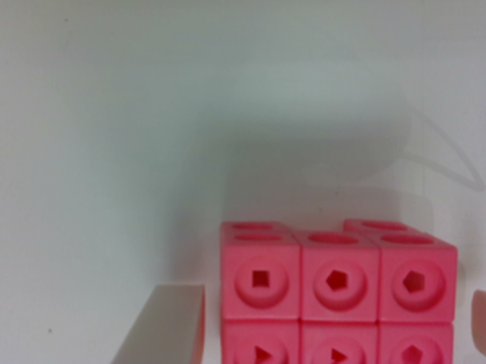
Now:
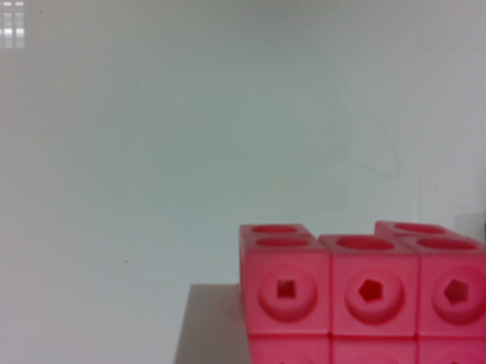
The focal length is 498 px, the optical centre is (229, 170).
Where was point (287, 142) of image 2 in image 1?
[323, 126]
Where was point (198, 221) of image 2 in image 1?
[171, 262]
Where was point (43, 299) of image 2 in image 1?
out of view
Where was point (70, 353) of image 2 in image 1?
out of view
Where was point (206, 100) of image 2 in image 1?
[182, 54]
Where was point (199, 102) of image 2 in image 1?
[171, 57]
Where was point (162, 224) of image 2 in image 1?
[109, 269]
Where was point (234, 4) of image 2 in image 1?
out of view
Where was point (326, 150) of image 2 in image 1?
[390, 139]
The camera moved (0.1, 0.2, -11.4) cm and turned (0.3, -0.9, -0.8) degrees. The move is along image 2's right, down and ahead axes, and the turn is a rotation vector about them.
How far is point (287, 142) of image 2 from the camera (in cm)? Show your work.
Match in image 1: (323, 126)
Lens distortion: small
With the camera's turn undone = (323, 126) rotated by (-0.3, 0.9, 0.8) degrees = (332, 130)
Parallax in x = 332 - 287 = 45 px
Pixels from centre = 332 - 229 = 103 px
Depth = (focal length * move right - pixels from centre * move ahead) / parallax = (498 * 0.1 - 103 * (-11.4)) / 45 = (49.8 - (-1174.2)) / 45 = 1224 / 45 = 27.2 cm
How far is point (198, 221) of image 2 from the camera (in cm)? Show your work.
Match in image 1: (171, 262)
Lens distortion: small
With the camera's turn undone = (171, 262) rotated by (-0.3, 0.9, 0.8) degrees = (178, 264)
Parallax in y = 264 - 221 = 43 px
Pixels from centre = 264 - 170 = 94 px
Depth = (focal length * move down - pixels from centre * move ahead) / parallax = (498 * 0.2 - 94 * (-11.4)) / 43 = (99.6 - (-1071.6)) / 43 = 1171.2 / 43 = 27.2 cm
